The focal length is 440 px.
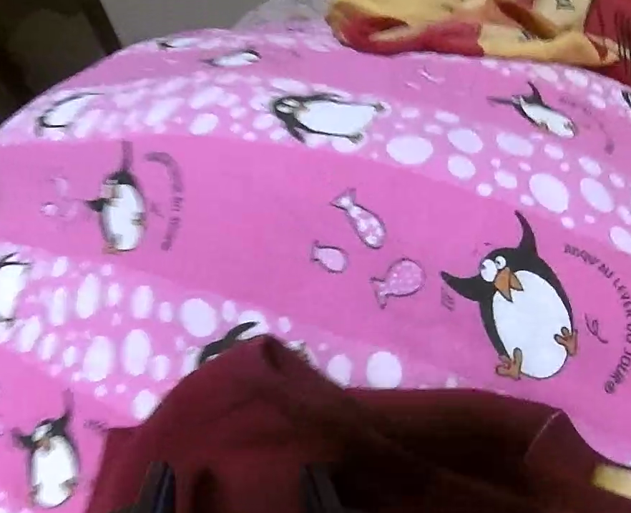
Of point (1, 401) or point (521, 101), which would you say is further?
point (521, 101)

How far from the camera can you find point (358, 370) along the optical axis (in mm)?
163

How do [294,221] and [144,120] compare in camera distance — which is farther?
[144,120]

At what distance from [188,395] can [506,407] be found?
105 mm

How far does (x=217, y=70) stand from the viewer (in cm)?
25.4

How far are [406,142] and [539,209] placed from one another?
0.062m

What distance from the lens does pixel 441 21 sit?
302mm

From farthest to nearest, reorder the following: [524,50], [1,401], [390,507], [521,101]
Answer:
1. [524,50]
2. [521,101]
3. [1,401]
4. [390,507]

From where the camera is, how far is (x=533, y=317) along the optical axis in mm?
143

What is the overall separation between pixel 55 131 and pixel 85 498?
233mm

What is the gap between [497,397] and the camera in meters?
0.135

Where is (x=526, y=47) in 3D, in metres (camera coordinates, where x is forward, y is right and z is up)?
(0.271, 0.158, 0.160)

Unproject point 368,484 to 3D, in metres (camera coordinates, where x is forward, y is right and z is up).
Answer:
(0.115, 0.017, -0.065)

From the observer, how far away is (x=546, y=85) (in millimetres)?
239

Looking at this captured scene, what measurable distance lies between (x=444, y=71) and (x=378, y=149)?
115 millimetres

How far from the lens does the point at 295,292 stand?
0.567 ft

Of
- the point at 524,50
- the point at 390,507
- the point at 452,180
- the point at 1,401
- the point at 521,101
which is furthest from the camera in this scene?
the point at 524,50

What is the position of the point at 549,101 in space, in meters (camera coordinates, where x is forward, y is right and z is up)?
(0.228, 0.142, 0.100)

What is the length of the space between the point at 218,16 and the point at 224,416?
1427 millimetres

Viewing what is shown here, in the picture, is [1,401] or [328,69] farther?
[328,69]

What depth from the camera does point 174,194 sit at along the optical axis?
0.199m

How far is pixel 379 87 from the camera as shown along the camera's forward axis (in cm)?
23.2

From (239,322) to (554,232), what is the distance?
13.3 centimetres
